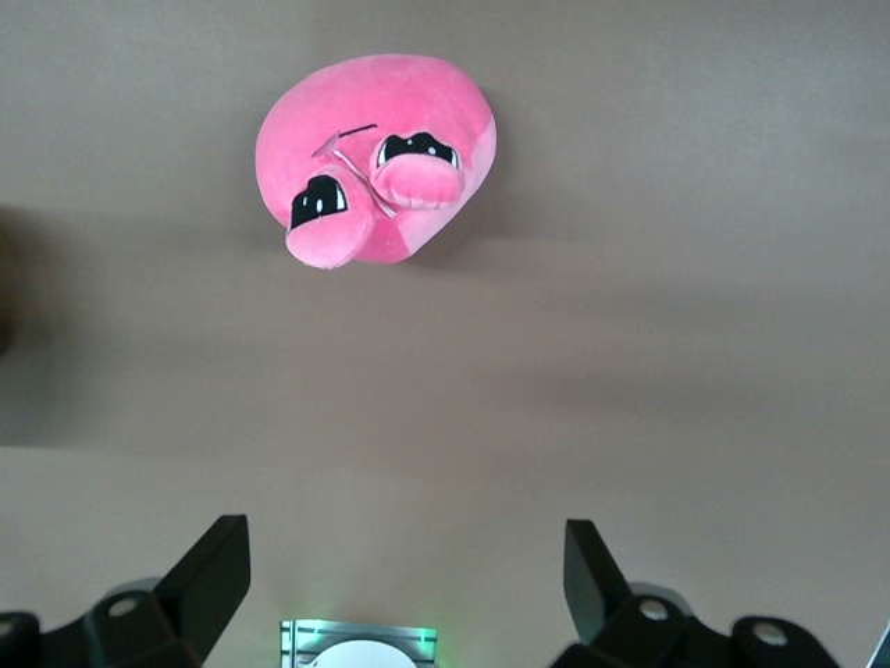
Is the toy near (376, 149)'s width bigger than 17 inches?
No.
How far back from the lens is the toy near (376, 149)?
About 32.3 centimeters from the camera.
